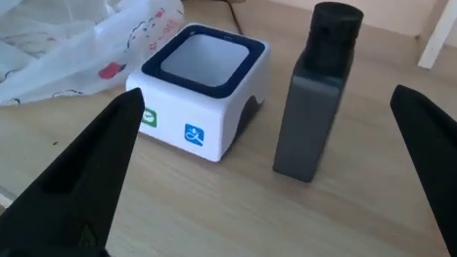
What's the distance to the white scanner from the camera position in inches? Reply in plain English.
Around 10.4 inches.
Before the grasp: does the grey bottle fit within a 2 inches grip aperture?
Yes
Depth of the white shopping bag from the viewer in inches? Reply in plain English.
I'd say 18.6 inches.
